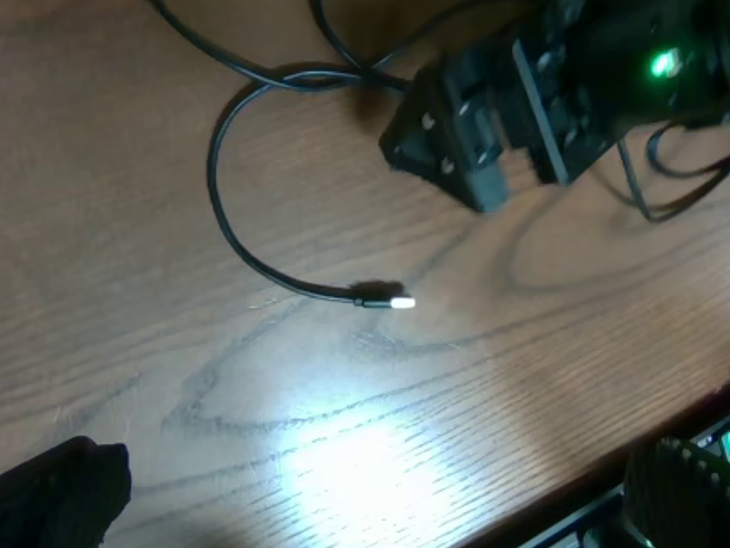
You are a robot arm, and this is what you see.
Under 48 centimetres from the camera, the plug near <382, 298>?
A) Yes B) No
A
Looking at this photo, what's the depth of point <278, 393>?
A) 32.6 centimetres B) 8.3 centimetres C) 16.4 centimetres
A
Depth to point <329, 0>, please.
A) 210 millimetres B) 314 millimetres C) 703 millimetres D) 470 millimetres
B
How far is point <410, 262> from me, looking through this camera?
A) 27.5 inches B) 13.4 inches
B
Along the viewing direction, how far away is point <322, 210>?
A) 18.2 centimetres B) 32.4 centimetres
B
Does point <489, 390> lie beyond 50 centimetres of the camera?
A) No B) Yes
A
